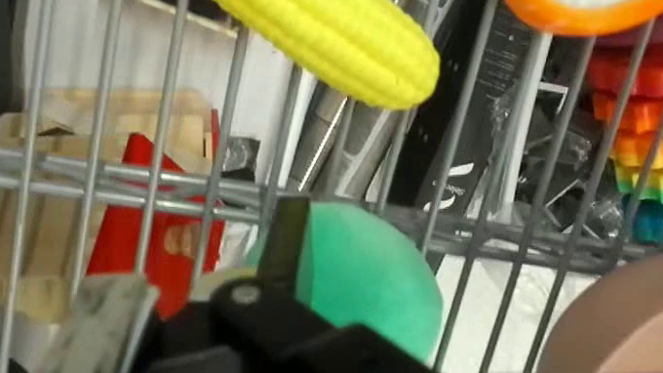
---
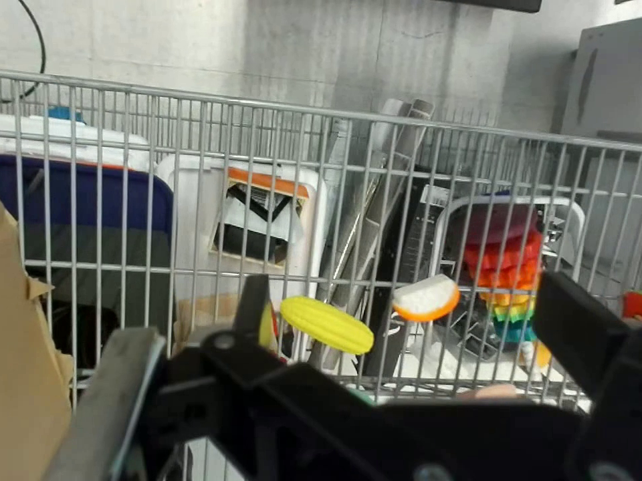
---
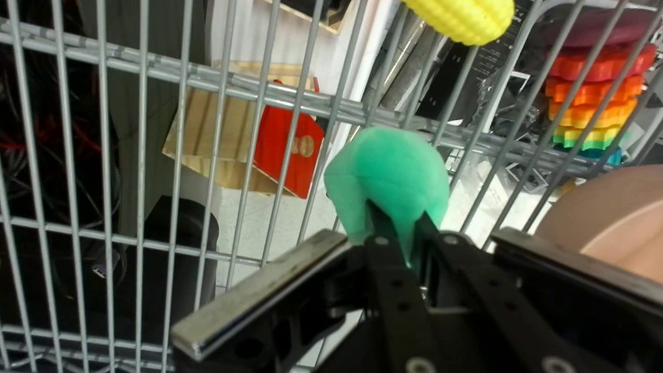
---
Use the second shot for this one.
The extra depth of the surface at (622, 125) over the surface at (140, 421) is 34.1 in.
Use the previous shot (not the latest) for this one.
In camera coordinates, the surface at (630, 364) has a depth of 3.9 in.
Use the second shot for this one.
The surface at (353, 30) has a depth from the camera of 41.8 in.
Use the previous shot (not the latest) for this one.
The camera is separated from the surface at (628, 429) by 3.1 in.
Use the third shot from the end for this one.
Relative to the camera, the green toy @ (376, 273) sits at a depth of 8.3 in.
